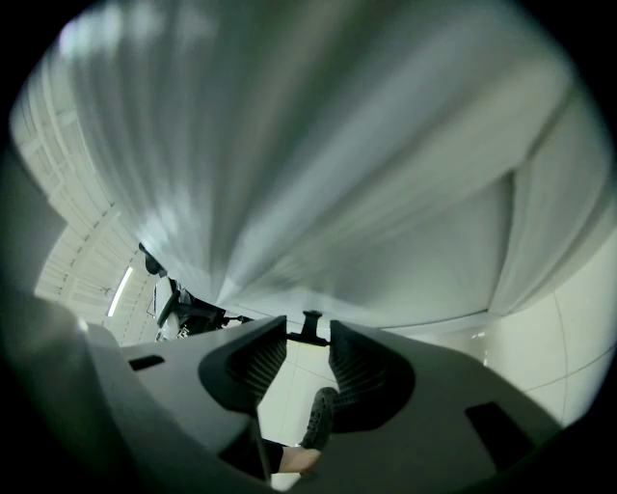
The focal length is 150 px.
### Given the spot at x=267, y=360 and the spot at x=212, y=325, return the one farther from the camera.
spot at x=212, y=325

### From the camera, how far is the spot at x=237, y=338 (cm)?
5.7

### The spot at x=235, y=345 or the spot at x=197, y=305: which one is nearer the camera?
spot at x=235, y=345

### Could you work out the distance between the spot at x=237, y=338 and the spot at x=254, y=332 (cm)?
1.1

